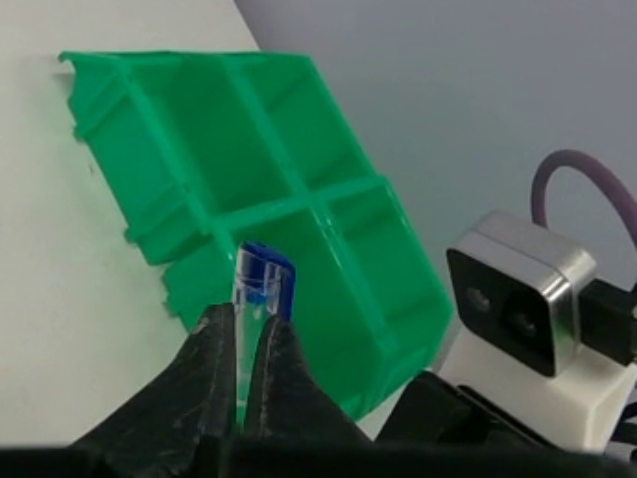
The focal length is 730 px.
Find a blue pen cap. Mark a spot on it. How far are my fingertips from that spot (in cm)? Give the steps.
Where the fingertips would meet: pixel (251, 333), depth ≈ 14.9 cm
Blue pen cap: pixel (266, 274), depth ≈ 14.4 cm
Forward = object depth - fingertip depth = 14.4 - 14.9 = -0.5 cm
Right of the fingertips ≈ 0.3 cm
Down from the fingertips ≈ -1.2 cm
Total distance = √(forward² + right² + down²) = √((-0.5)² + 0.3² + (-1.2)²) = 1.3 cm
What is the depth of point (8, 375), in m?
0.430
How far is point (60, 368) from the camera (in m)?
0.456
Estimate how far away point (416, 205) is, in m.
0.770
